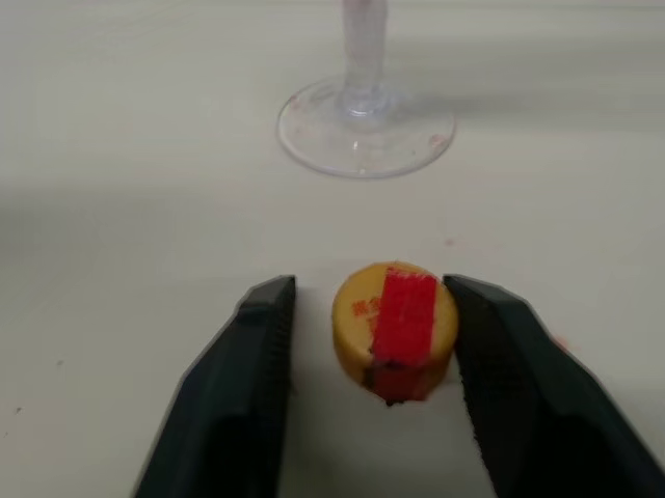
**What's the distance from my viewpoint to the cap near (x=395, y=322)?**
8.5 cm

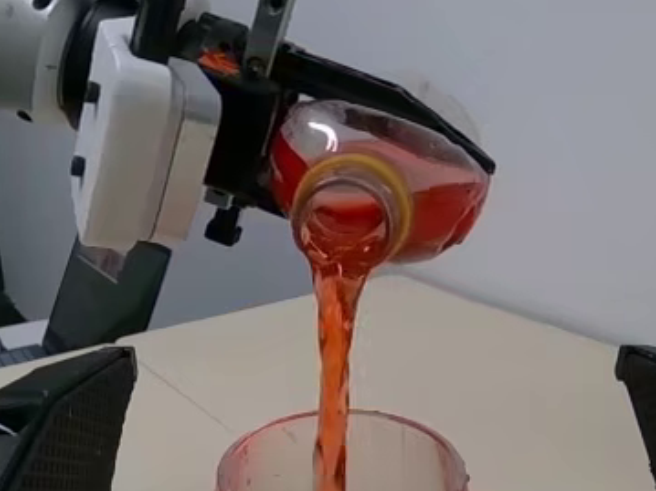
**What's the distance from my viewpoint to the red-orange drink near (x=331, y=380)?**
21.7 cm

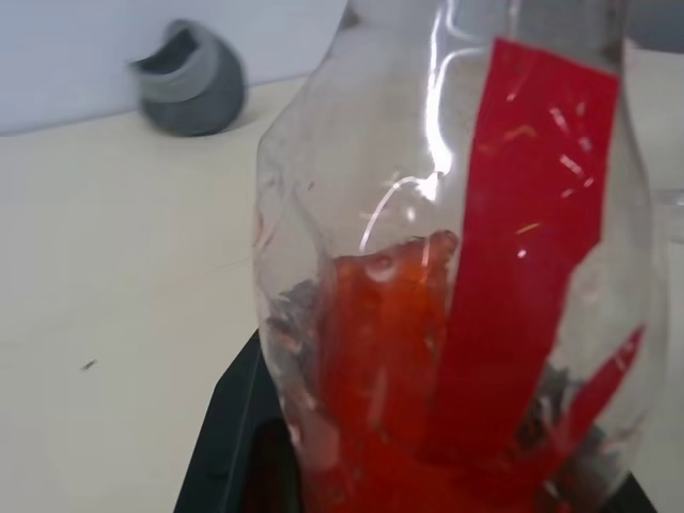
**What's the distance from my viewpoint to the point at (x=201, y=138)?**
43.0 cm

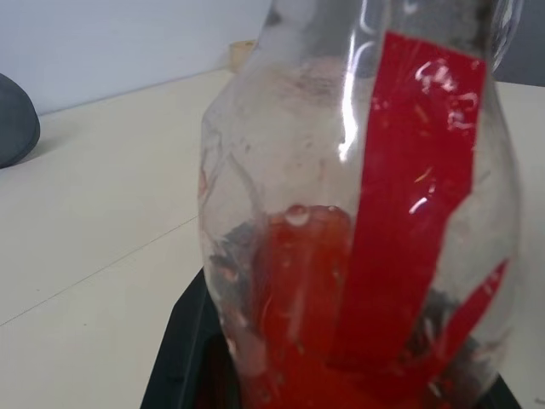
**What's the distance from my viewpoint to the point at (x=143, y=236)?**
25.4 cm

